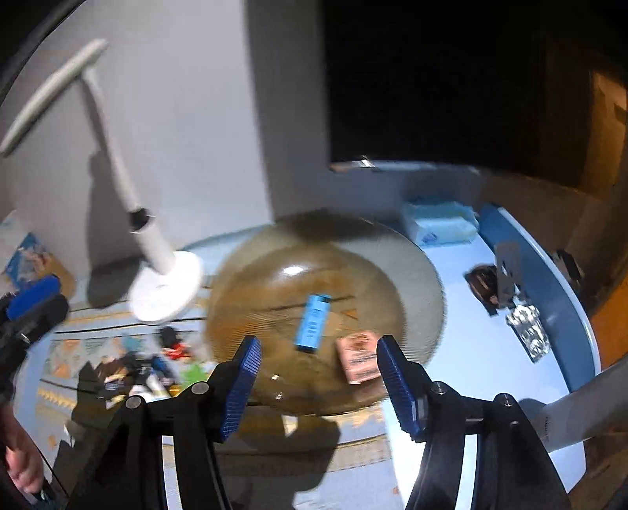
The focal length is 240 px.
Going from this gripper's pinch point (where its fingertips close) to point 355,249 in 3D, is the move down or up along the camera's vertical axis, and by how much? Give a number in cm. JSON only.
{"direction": "up", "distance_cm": 7.7}

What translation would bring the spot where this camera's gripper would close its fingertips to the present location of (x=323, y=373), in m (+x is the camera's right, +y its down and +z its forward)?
(0.007, 0.073, 0.133)

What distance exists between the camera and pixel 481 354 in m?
0.255

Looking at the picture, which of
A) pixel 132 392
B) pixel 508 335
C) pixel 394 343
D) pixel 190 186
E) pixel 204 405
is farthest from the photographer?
pixel 190 186

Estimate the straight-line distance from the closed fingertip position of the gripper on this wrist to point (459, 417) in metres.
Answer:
0.085

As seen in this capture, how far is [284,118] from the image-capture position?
0.290 m

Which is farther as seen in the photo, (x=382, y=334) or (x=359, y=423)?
(x=382, y=334)

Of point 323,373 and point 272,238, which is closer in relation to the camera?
point 323,373

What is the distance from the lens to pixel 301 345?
0.275 m

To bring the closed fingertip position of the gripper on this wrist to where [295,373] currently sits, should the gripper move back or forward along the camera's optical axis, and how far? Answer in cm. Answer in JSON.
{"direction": "forward", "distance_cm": 13.6}

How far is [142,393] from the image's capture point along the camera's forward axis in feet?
0.710

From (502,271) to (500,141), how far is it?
0.189 m

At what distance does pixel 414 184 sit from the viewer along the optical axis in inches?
15.49

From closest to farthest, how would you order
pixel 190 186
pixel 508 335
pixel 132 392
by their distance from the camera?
pixel 132 392, pixel 508 335, pixel 190 186

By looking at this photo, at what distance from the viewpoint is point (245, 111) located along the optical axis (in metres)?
0.273

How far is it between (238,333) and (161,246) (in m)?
0.214

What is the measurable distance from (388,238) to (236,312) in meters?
0.221

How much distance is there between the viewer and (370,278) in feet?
1.125

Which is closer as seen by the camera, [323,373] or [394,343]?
[394,343]

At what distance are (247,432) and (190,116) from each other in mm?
421

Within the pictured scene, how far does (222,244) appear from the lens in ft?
1.403

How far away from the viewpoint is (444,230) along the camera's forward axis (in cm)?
36.9

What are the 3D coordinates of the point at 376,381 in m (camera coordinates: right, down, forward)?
(0.061, 0.106, 0.228)

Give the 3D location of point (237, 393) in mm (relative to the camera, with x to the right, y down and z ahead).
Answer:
(-30, 44, 81)

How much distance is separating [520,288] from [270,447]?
1.373 feet

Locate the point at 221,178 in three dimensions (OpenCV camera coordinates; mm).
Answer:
(-153, -161, 345)

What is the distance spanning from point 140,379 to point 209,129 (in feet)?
1.181
